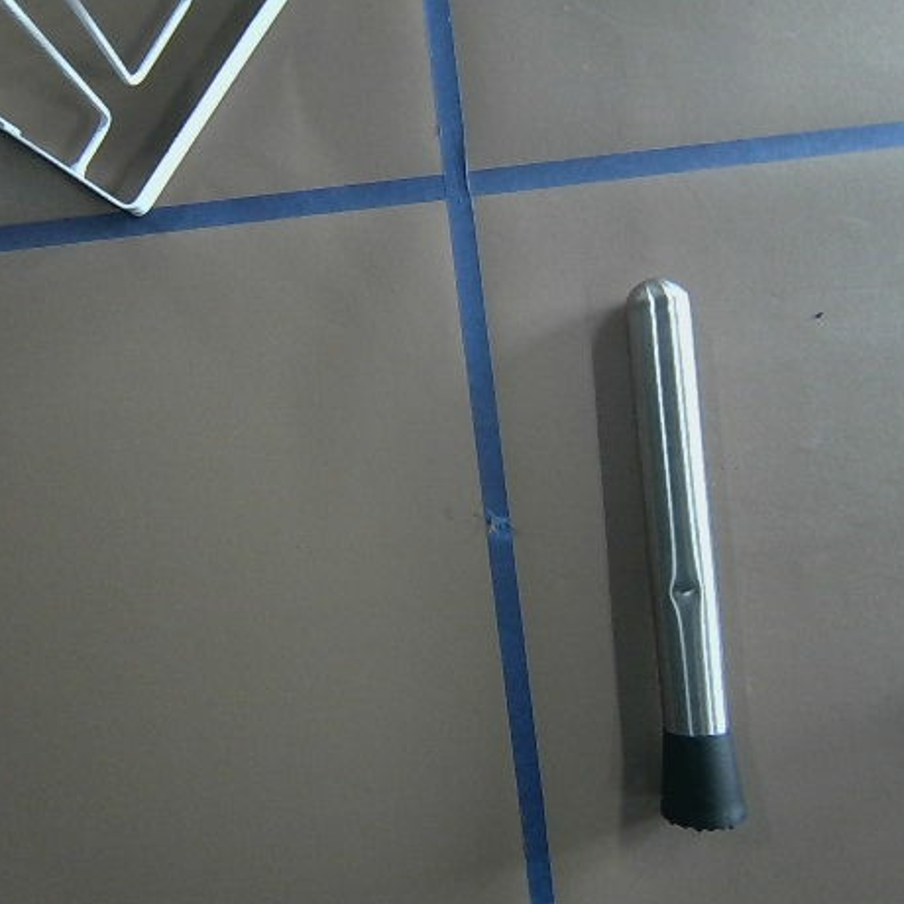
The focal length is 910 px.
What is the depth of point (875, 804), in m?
0.37
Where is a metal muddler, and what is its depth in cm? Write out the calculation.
Location: (704, 800)
Opposite edges: (666, 281), (705, 827)
Size in pixels = √((705 - 666)² + (827 - 281)²) = 547 px
Real size ≈ 20.8 cm
Depth = focal length · real size / size in pixels = 910 · 20.8 / 547 = 34.6 cm
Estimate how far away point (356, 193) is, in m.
0.35
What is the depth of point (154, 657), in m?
0.36
